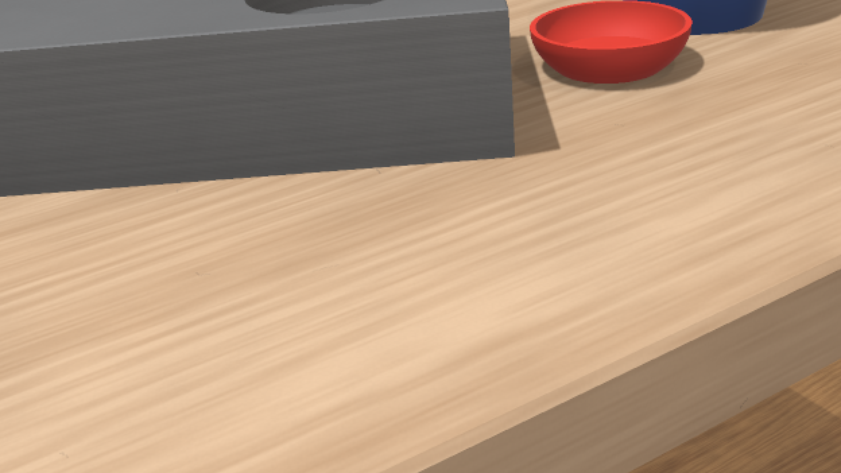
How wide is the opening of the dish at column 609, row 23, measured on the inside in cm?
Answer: 4.9
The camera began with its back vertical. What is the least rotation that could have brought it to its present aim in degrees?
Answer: 28
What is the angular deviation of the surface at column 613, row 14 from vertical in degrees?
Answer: 17
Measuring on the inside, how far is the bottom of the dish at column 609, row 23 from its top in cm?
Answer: 1.1
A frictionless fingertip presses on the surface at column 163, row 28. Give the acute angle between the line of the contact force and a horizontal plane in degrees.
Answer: 90
